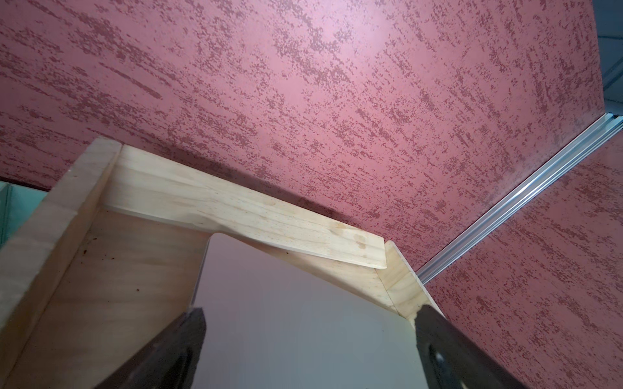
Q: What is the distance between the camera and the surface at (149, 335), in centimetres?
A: Approximately 14.0 centimetres.
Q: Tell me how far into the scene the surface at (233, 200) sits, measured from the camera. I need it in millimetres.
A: Looks like 226 millimetres.
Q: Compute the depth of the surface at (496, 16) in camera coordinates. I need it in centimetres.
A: Depth: 31.6 centimetres.
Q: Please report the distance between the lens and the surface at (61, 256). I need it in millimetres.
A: Maybe 116 millimetres.
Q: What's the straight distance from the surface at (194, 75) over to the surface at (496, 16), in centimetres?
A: Roughly 43.3 centimetres.
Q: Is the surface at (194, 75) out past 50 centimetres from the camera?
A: No
